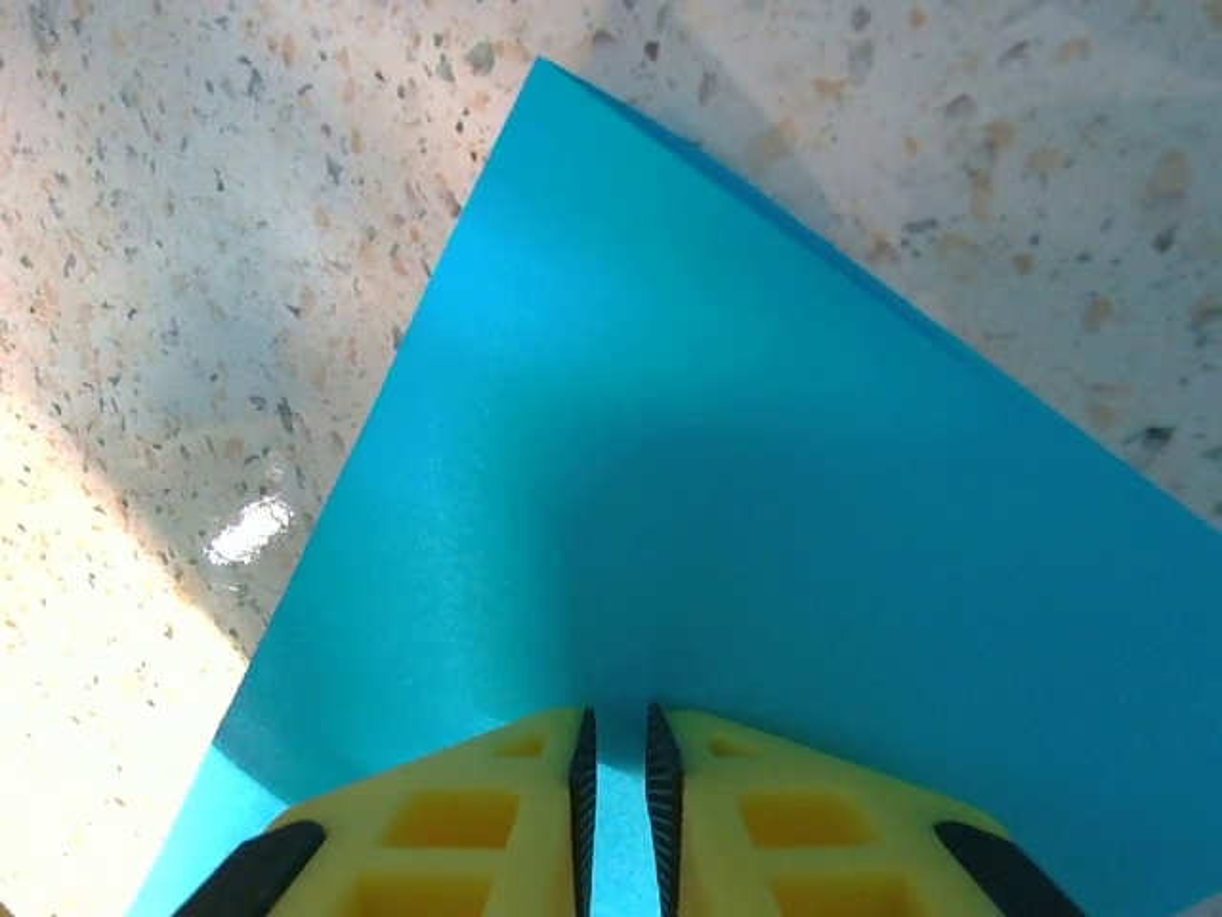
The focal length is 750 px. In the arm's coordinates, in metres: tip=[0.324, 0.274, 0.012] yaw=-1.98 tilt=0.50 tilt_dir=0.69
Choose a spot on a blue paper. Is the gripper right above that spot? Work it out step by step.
Blue paper: at (673, 463)
Going straight down, the gripper lands at: (625, 743)
Offset right in the picture ≈ 0.007 m
Offset up in the picture ≈ 0.037 m
Picture right, in the arm's axes = (cos(yaw), sin(yaw)) = (cos(-1.98), sin(-1.98)) = (-0.398, -0.917)
Picture up, in the arm's axes = (-sin(yaw), cos(yaw)) = (0.917, -0.398)
Move = offset right × picture right + offset up × picture up = 0.007 × (-0.398, -0.917) + 0.037 × (0.917, -0.398) = (0.031, -0.021) m
Goal = tip + move = (0.324, 0.274) + (0.031, -0.021) = (0.355, 0.253) m
Distance to move = √(0.031² + (-0.021)²) = 0.037 m
Lined up (within 0.02 m)? 0.037 ≥ 0.02, so no
